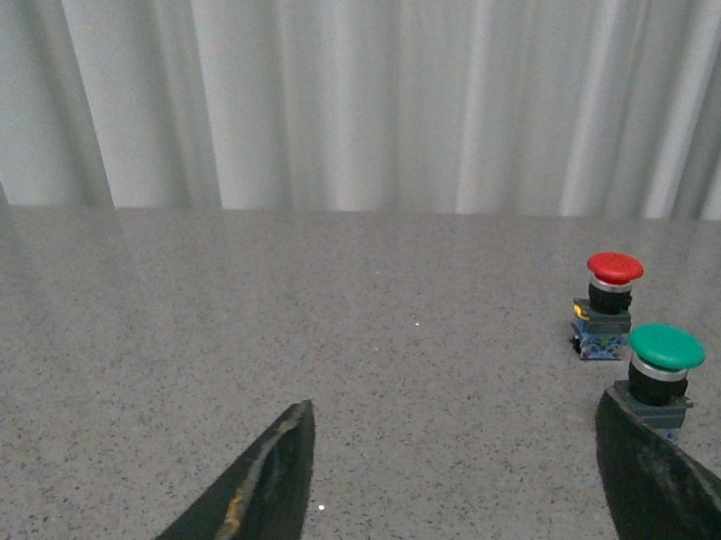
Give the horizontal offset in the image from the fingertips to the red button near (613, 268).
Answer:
14.1 cm to the right.
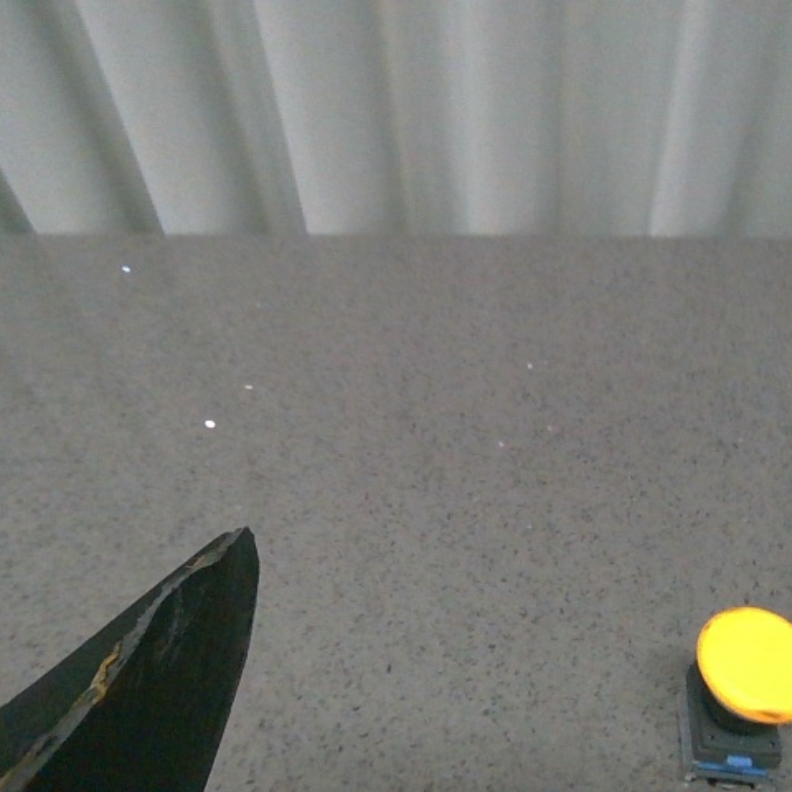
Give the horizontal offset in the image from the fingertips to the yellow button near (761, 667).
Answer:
8.9 cm to the right.
